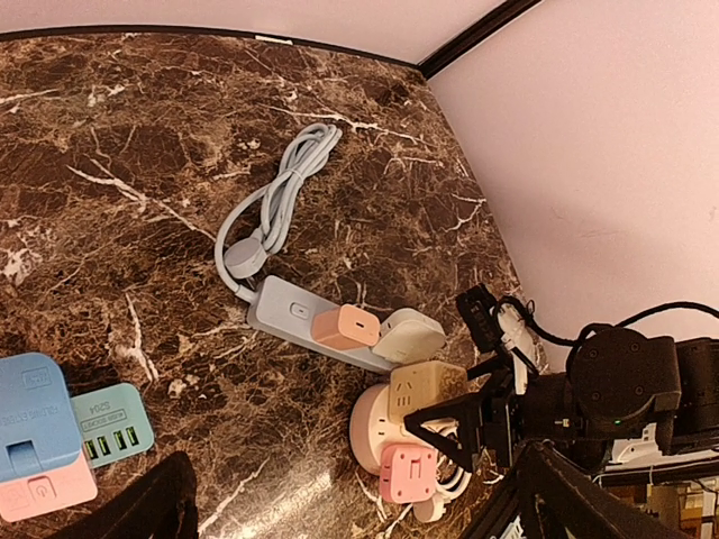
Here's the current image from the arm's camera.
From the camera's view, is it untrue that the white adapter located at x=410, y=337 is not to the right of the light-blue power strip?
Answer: yes
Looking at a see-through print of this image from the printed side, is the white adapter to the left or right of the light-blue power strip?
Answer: right
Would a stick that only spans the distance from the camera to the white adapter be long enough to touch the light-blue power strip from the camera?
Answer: yes
